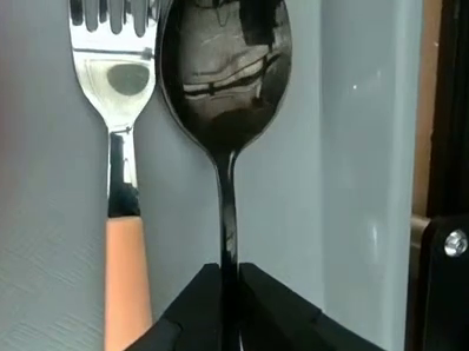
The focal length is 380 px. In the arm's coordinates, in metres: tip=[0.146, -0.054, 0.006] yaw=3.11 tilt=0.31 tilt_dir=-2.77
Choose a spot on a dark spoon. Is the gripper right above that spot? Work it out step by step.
Dark spoon: at (223, 59)
Going straight down, the gripper lands at: (214, 256)
Error right in the picture ≈ -0.004 m
Error up in the picture ≈ 0.058 m
Picture right, in the arm's axes = (cos(yaw), sin(yaw)) = (cos(3.11), sin(3.11)) = (-1.000, 0.032)
Picture up, in the arm's axes = (-sin(yaw), cos(yaw)) = (-0.032, -1.000)
Move = error right × picture right + error up × picture up = -0.004 × (-1.000, 0.032) + 0.058 × (-0.032, -1.000) = (0.002, -0.058) m
New position = tip + move = (0.146, -0.054) + (0.002, -0.058) = (0.148, -0.112) m
Distance to move = √(0.002² + (-0.058)²) = 0.058 m
Lined up (within 0.02 m)? 0.058 ≥ 0.02, so no
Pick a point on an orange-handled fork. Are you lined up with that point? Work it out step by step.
Orange-handled fork: at (125, 246)
Going straight down, the gripper lands at: (214, 256)
Error right in the picture ≈ -0.029 m
Error up in the picture ≈ 0.008 m
Picture right, in the arm's axes = (cos(yaw), sin(yaw)) = (cos(3.11), sin(3.11)) = (-1.000, 0.032)
Picture up, in the arm's axes = (-sin(yaw), cos(yaw)) = (-0.032, -1.000)
Move = error right × picture right + error up × picture up = -0.029 × (-1.000, 0.032) + 0.008 × (-0.032, -1.000) = (0.029, -0.009) m
New position = tip + move = (0.146, -0.054) + (0.029, -0.009) = (0.175, -0.063) m
Distance to move = √(0.029² + (-0.009)²) = 0.030 m
Lined up (within 0.02 m)? 0.030 ≥ 0.02, so no
